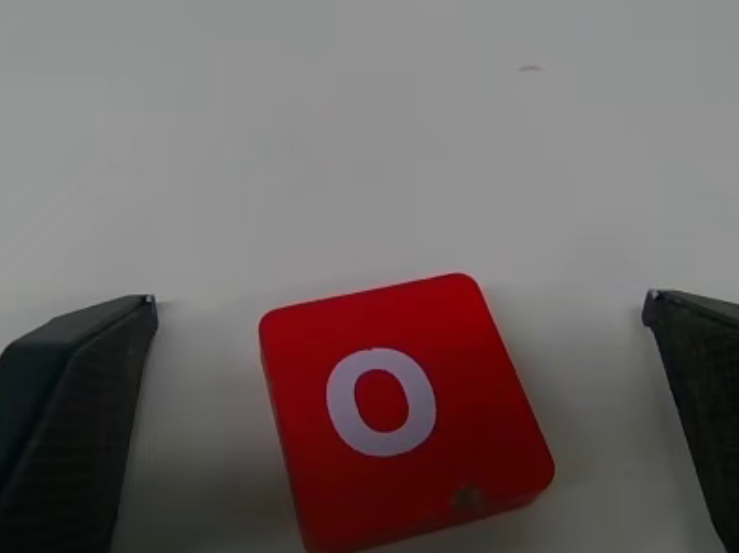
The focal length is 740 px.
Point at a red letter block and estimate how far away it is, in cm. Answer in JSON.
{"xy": [407, 432], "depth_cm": 9.4}
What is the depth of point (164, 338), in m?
0.110
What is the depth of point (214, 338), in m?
0.111
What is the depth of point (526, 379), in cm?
11.0
